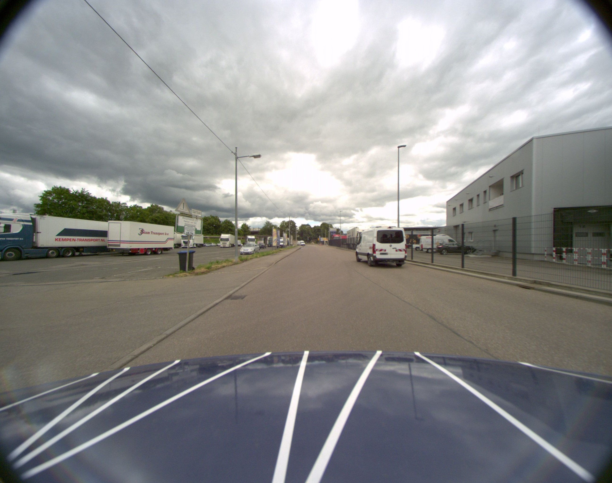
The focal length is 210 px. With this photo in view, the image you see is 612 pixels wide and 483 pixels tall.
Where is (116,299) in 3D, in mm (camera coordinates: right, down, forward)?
(-5558, 1635, 6274)

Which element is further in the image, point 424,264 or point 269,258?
point 269,258

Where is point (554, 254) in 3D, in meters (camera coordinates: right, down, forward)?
(18.03, 0.77, 15.65)

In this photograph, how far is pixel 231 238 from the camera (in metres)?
65.7

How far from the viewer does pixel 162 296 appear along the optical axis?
22.1 feet

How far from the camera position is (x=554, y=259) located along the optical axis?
1542 cm

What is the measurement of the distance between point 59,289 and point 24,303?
7.05ft

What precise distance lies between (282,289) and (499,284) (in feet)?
25.0

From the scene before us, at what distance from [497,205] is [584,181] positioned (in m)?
6.83

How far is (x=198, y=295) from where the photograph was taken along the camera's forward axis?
6.94m

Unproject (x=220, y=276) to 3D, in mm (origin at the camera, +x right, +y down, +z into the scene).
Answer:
(-4214, 1591, 10473)

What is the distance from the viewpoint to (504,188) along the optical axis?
23.6 meters

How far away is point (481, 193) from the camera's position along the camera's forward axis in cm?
2676

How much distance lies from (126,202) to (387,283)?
332ft

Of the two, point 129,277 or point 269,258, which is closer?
point 129,277

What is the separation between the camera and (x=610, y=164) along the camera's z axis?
15.1m

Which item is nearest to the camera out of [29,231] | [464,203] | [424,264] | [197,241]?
[424,264]

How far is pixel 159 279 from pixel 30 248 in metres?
20.1

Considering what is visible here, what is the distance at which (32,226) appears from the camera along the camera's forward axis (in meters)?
18.7

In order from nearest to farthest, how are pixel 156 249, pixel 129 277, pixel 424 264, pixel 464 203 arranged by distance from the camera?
pixel 129 277, pixel 424 264, pixel 156 249, pixel 464 203

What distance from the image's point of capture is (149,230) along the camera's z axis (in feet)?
88.6

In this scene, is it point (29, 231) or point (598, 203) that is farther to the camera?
point (29, 231)

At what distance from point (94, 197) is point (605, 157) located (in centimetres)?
10395
